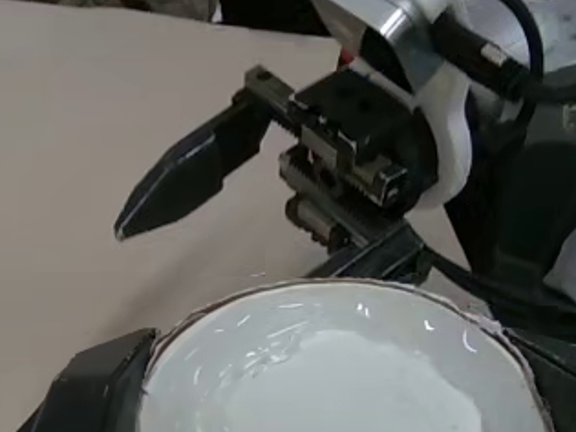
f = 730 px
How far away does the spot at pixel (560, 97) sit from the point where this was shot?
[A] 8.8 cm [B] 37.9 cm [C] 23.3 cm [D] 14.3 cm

[C]

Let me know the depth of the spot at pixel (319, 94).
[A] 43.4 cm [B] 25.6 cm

[B]

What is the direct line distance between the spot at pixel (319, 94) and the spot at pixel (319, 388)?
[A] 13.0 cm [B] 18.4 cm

[B]

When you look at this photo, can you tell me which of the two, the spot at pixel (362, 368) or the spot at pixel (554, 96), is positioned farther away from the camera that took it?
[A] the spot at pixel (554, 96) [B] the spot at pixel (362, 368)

[A]

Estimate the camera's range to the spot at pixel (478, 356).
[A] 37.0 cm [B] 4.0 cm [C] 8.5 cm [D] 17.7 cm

[C]

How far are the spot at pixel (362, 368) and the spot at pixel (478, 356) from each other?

1.4 cm

